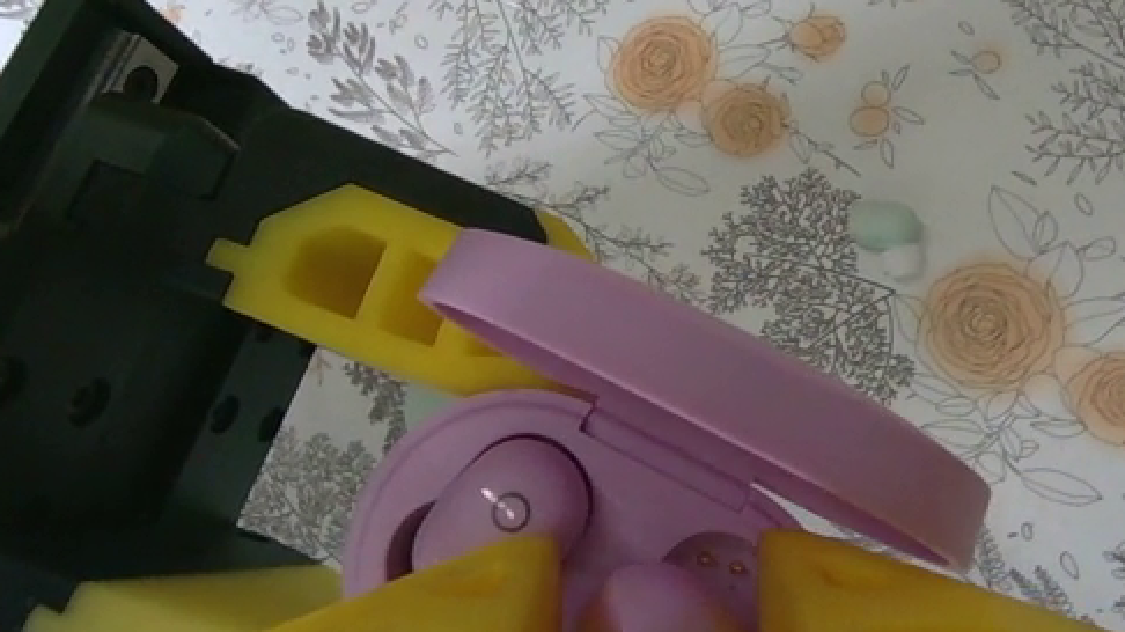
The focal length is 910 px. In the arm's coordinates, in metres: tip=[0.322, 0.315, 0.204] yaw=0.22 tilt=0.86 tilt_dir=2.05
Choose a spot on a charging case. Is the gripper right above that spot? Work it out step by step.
Charging case: pixel (711, 420)
Where the gripper would land: (659, 575)
Offset right in the image ≈ 0.012 m
Offset up in the image ≈ 0.012 m
Image right, in the arm's axes = (cos(yaw), sin(yaw)) = (cos(0.22), sin(0.22)) = (0.976, 0.218)
Image up, in the arm's axes = (-sin(yaw), cos(yaw)) = (-0.218, 0.976)
Move = offset right × image right + offset up × image up = 0.012 × (0.976, 0.218) + 0.012 × (-0.218, 0.976) = (0.009, 0.014) m
New position = tip + move = (0.322, 0.315) + (0.009, 0.014) = (0.331, 0.329) m
Distance to move = √(0.009² + 0.014²) = 0.017 m
Lined up (within 0.02 m)? 0.017 < 0.02, so yes
